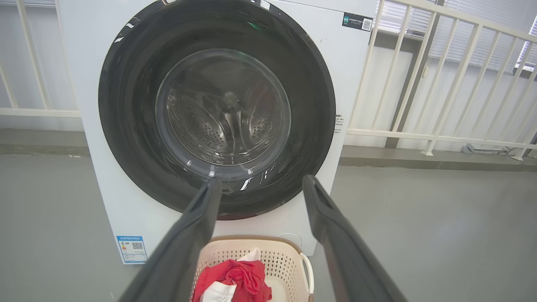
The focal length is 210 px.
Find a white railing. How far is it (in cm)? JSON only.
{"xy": [481, 137], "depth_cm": 171.3}
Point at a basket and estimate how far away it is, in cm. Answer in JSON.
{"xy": [288, 279], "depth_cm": 56.9}
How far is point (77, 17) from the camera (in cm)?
33.9
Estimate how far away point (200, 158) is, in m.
0.519
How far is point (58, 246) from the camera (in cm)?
62.3
